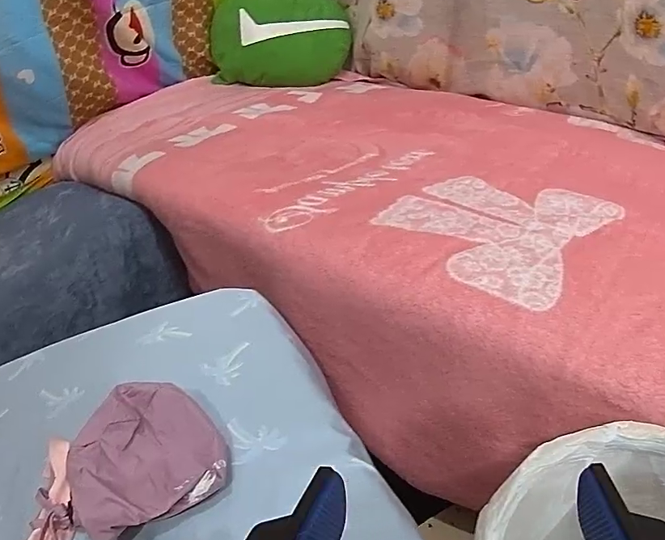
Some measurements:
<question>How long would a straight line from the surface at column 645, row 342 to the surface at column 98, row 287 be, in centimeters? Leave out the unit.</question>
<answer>71.0</answer>
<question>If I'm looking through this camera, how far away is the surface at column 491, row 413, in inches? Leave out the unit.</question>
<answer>15.4</answer>
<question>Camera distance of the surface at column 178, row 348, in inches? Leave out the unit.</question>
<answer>17.5</answer>
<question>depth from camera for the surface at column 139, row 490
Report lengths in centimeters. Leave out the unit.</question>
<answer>28.5</answer>
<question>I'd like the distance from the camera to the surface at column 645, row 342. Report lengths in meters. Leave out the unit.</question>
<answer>0.342</answer>
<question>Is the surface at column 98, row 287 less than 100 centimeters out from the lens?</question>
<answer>yes</answer>
